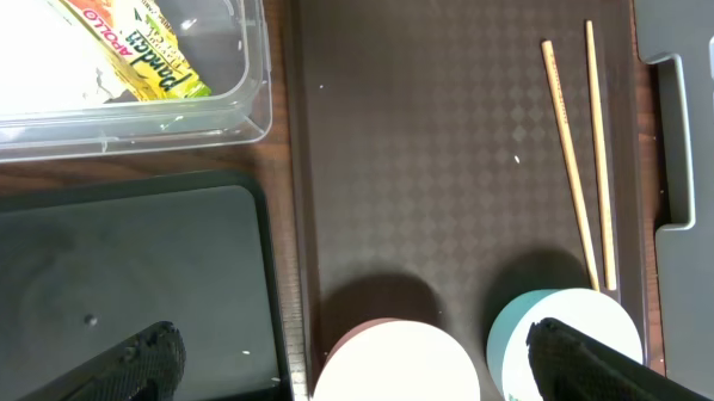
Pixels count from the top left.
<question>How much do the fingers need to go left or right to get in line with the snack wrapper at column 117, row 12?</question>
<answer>14.8 centimetres to the left</answer>
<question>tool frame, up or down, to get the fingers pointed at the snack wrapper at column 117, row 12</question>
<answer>up</answer>
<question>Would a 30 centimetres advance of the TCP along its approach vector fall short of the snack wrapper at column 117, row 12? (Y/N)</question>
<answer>N</answer>
